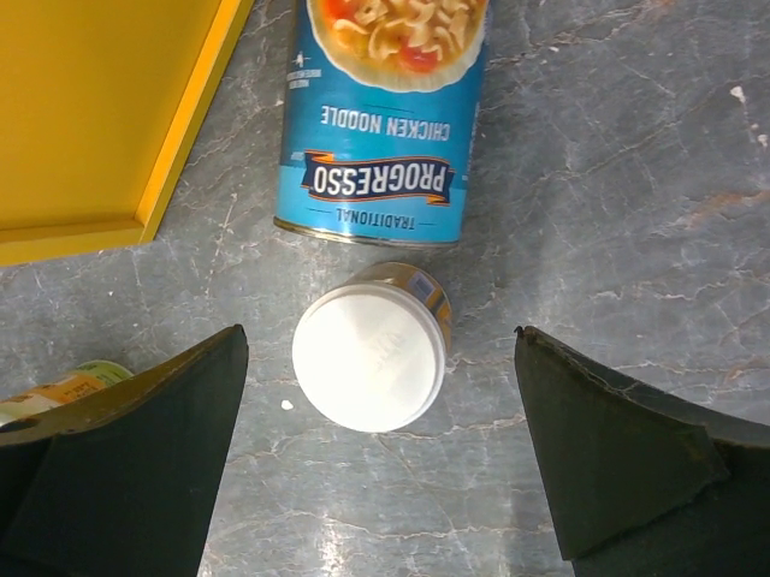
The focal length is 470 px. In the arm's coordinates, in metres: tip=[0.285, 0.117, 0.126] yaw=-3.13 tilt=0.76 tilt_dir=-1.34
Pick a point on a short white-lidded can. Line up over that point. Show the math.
Short white-lidded can: pixel (369, 349)
Going straight down, the gripper lands at: (400, 316)
Gap right in the image ≈ -0.013 m
Gap up in the image ≈ -0.015 m
Image right, in the arm's axes = (cos(yaw), sin(yaw)) = (cos(-3.13), sin(-3.13)) = (-1.000, -0.012)
Image up, in the arm's axes = (-sin(yaw), cos(yaw)) = (0.012, -1.000)
Move = gap right · image right + gap up · image up = -0.013 · (-1.000, -0.012) + (-0.015) · (0.012, -1.000) = (0.013, 0.015) m
New position = tip + move = (0.285, 0.117) + (0.013, 0.015) = (0.298, 0.132) m
Length of the move = √(0.013² + 0.015²) = 0.01985 m
Lined up to begin with (within 0.02 m)? 0.01985 < 0.02, so yes
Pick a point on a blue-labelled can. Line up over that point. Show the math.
Blue-labelled can: pixel (383, 78)
Going straight down, the gripper lands at: (400, 316)
Gap right in the image ≈ -0.005 m
Gap up in the image ≈ 0.088 m
Image right, in the arm's axes = (cos(yaw), sin(yaw)) = (cos(-3.13), sin(-3.13)) = (-1.000, -0.012)
Image up, in the arm's axes = (-sin(yaw), cos(yaw)) = (0.012, -1.000)
Move = gap right · image right + gap up · image up = -0.005 · (-1.000, -0.012) + 0.088 · (0.012, -1.000) = (0.006, -0.088) m
New position = tip + move = (0.285, 0.117) + (0.006, -0.088) = (0.291, 0.029) m
Length of the move = √(0.006² + (-0.088)²) = 0.088 m
Lined up to begin with (within 0.02 m)? 0.088 ≥ 0.02, so no
